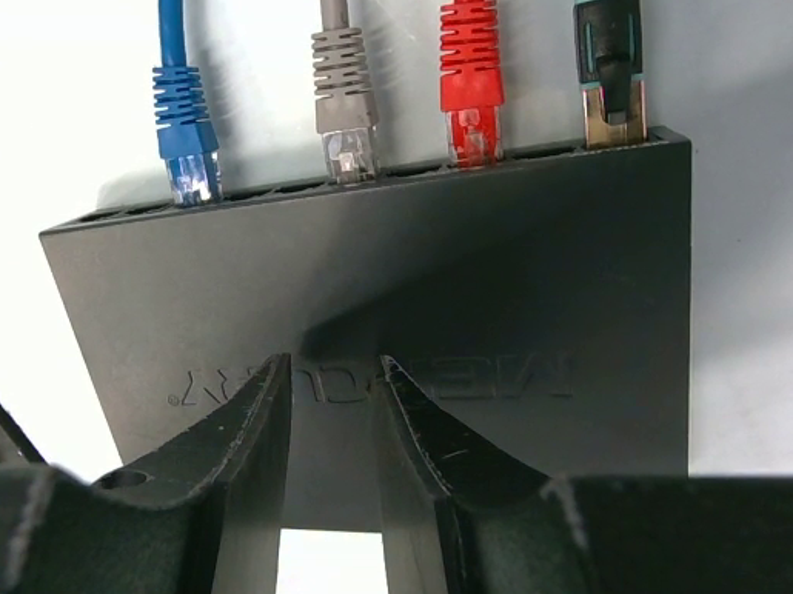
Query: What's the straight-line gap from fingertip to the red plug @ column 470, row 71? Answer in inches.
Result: about 2.9 inches
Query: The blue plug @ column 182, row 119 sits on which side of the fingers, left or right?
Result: left
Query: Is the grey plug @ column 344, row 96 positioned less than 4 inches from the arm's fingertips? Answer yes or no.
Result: yes
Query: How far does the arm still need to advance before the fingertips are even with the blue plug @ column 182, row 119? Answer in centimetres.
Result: about 5.2 centimetres
